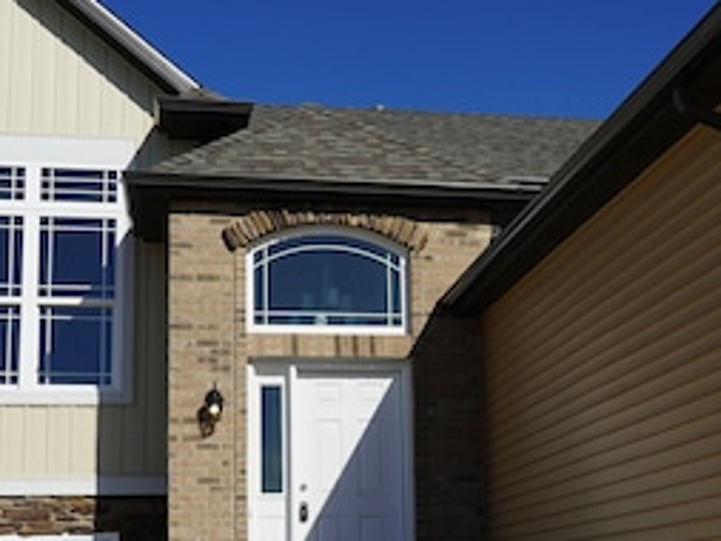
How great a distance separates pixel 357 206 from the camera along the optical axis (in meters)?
12.2

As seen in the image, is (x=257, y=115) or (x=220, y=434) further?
(x=257, y=115)

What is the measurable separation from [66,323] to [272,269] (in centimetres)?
205

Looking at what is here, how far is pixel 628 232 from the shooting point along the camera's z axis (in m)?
8.53

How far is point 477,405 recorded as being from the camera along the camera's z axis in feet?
39.4

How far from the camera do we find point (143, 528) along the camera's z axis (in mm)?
12141

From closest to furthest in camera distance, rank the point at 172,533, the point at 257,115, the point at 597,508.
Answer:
the point at 597,508
the point at 172,533
the point at 257,115

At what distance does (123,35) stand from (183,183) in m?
2.09

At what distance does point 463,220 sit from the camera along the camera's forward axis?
12.5 meters

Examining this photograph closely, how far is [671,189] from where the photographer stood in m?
7.79

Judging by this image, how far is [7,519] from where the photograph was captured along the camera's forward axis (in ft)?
39.2

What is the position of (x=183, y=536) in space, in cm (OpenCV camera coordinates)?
(-148, 224, 1111)

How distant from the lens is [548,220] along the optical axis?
9.27m

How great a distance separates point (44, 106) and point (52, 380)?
265 cm

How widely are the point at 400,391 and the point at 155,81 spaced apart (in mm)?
3946

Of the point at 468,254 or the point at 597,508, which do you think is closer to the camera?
the point at 597,508

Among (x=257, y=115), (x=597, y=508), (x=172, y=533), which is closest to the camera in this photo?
(x=597, y=508)

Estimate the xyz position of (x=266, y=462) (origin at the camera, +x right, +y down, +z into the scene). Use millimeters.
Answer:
(-823, 1690, 11584)

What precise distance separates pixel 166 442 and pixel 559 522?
4.00m

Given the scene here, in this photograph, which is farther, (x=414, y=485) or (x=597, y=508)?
(x=414, y=485)

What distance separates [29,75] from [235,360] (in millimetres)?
3652

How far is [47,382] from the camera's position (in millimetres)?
12346

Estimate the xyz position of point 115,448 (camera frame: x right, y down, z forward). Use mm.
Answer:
(-2256, 1648, 12268)
